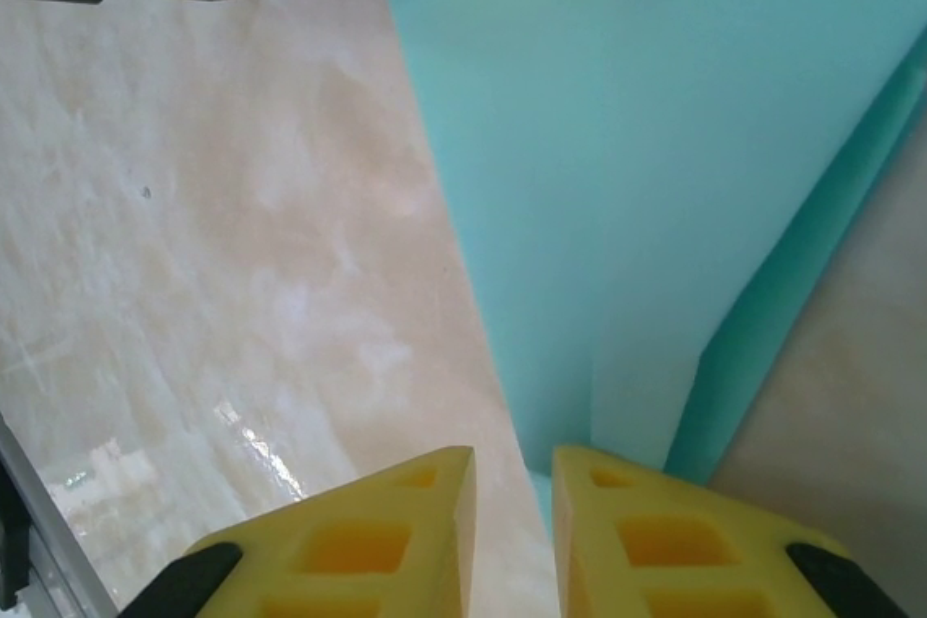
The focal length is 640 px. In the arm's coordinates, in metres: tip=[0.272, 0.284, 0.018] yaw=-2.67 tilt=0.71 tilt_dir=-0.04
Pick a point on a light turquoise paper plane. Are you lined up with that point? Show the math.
Light turquoise paper plane: at (644, 80)
Spot straight below the gripper: (549, 454)
Offset right in the image ≈ 0.015 m
Offset up in the image ≈ 0.056 m
Image right, in the arm's axes = (cos(yaw), sin(yaw)) = (cos(-2.67), sin(-2.67)) = (-0.891, -0.454)
Image up, in the arm's axes = (-sin(yaw), cos(yaw)) = (0.454, -0.891)
Move = offset right × image right + offset up × image up = 0.015 × (-0.891, -0.454) + 0.056 × (0.454, -0.891) = (0.012, -0.057) m
New position = tip + move = (0.272, 0.284) + (0.012, -0.057) = (0.284, 0.227) m
Distance to move = √(0.012² + (-0.057)²) = 0.058 m
Lined up (within 0.02 m)? 0.058 ≥ 0.02, so no
